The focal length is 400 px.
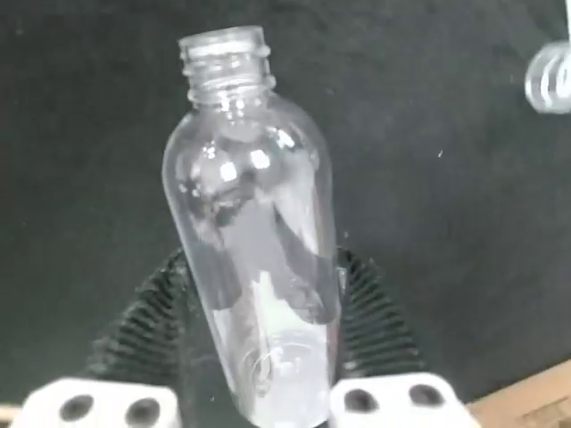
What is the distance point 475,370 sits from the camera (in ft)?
0.563

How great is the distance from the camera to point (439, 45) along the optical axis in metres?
0.134

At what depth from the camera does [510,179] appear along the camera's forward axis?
0.489 ft

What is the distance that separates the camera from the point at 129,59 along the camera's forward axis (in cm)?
12.7

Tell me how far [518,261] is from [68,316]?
17.3cm

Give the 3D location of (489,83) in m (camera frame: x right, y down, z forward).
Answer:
(0.071, -0.043, 0.138)

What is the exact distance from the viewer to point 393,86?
13.6 cm

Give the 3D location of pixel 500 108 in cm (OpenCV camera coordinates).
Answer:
(7.6, -3.6, 14.1)

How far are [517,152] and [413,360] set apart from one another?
0.098m

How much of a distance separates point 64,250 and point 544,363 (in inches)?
7.85

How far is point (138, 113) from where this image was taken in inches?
5.19

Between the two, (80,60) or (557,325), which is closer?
(80,60)

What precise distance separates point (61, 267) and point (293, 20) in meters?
0.116

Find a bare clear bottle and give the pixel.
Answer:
[250,233]

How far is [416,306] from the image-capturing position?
0.160 meters

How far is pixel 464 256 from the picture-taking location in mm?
156
